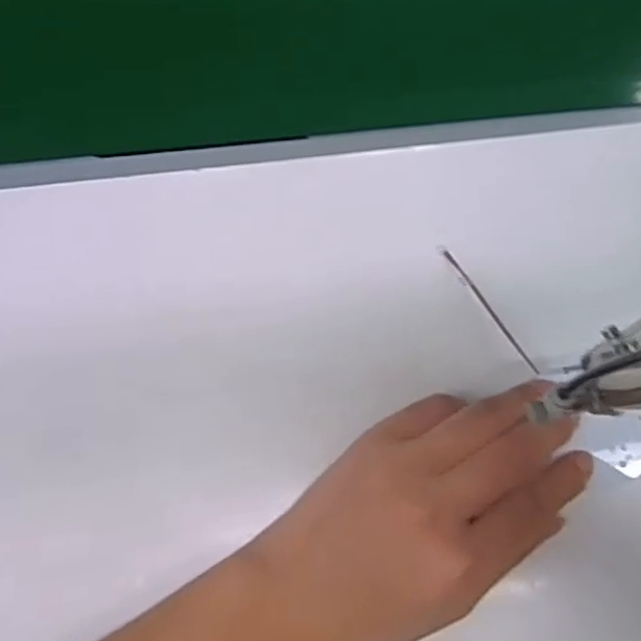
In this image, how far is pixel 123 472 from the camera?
1.374 feet

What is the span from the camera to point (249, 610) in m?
0.33

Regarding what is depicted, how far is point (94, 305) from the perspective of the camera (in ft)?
1.35

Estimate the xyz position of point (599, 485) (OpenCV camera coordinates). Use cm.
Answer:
(14.8, 7.9, 36.6)

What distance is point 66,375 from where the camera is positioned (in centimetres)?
41.1

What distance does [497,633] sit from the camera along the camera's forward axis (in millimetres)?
381

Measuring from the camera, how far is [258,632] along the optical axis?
12.76 inches

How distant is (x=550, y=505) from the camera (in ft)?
1.03

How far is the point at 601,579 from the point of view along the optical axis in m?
0.37

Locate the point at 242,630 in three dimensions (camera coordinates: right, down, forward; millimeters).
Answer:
(-28, 120, 326)

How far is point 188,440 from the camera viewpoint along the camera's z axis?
426mm
